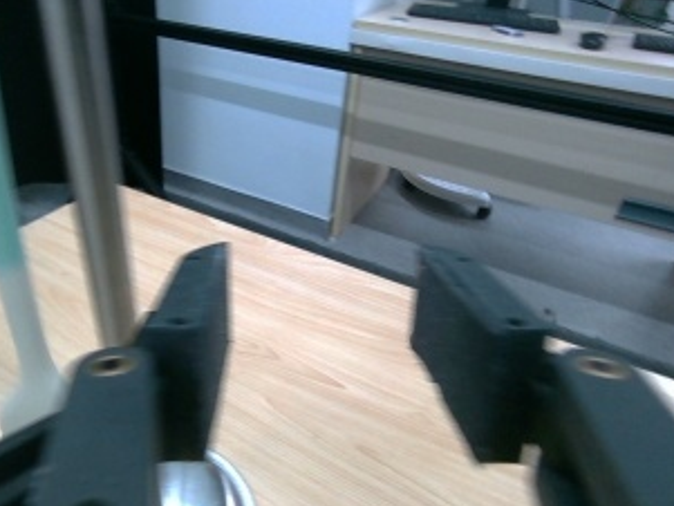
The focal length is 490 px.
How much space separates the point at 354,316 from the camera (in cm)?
55.7

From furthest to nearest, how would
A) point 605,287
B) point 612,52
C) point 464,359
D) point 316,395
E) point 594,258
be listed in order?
point 594,258
point 605,287
point 612,52
point 316,395
point 464,359

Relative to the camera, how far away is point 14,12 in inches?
54.23

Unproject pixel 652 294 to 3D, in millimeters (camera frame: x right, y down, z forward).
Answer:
(1028, 136, 1719)

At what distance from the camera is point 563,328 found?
4.992ft

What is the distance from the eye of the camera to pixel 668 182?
1327 mm

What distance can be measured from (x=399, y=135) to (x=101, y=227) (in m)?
1.42

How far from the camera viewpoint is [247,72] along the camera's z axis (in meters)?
1.57

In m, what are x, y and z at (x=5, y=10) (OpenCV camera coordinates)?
(-0.995, -0.733, 1.346)

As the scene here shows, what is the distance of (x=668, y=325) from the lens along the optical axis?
159.2 cm

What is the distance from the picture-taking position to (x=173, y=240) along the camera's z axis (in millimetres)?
636

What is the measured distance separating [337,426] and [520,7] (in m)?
1.77

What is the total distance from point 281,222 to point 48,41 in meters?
1.67

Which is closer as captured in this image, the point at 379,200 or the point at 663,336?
the point at 663,336

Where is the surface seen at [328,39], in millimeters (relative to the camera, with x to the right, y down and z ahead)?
(-30, -639, 1453)

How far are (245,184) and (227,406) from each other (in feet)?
4.76

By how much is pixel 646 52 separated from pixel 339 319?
123.2cm

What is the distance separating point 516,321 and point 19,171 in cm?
192.0

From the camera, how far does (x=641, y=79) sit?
1.21 m

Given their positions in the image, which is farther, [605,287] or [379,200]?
[379,200]

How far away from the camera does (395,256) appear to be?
68.25 inches

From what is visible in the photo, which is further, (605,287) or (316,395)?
(605,287)

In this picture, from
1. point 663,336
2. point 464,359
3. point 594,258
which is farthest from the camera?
point 594,258
